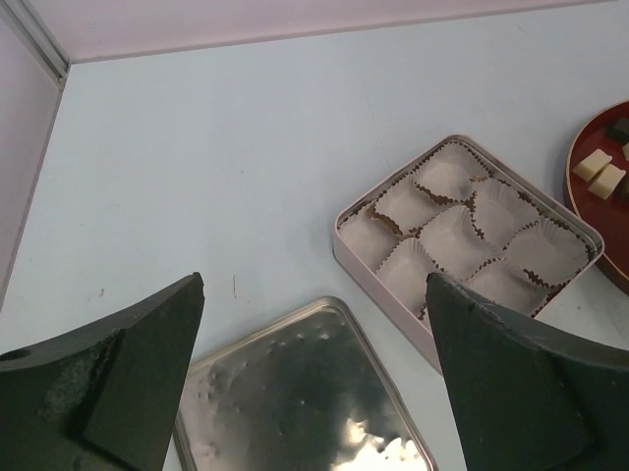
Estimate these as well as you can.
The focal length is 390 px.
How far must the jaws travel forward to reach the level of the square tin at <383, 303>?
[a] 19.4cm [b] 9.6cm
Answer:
[b]
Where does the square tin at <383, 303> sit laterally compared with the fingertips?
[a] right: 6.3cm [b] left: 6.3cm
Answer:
[a]
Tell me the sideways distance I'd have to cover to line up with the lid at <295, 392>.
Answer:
left: 1.8cm
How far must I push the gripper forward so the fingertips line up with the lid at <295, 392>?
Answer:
2.8cm
